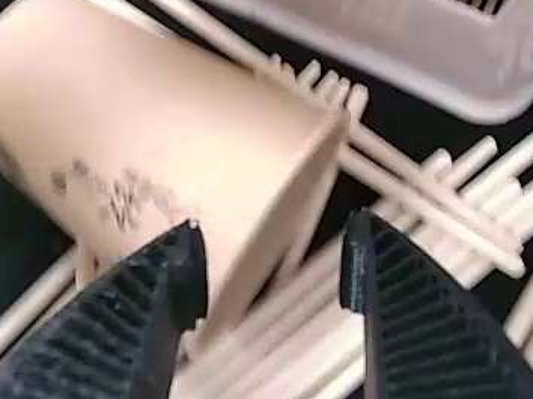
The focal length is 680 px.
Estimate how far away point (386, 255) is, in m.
0.123
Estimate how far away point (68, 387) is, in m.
0.092
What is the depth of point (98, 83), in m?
0.168
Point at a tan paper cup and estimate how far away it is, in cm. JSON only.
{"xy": [133, 133], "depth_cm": 16.1}
